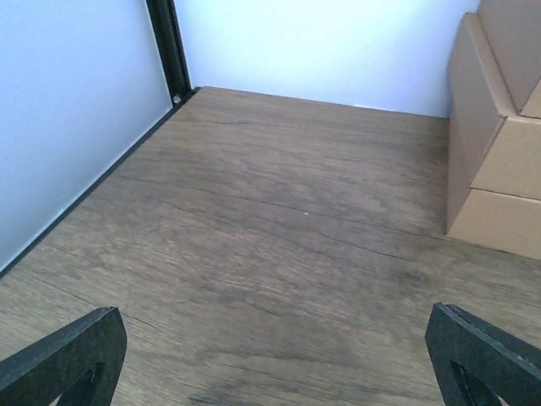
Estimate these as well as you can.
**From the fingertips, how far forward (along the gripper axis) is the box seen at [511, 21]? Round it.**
22 cm

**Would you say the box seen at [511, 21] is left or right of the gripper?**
right

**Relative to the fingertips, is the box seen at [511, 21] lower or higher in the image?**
higher

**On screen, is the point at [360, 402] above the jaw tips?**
no

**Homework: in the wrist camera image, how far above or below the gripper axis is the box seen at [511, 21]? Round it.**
up 9 cm

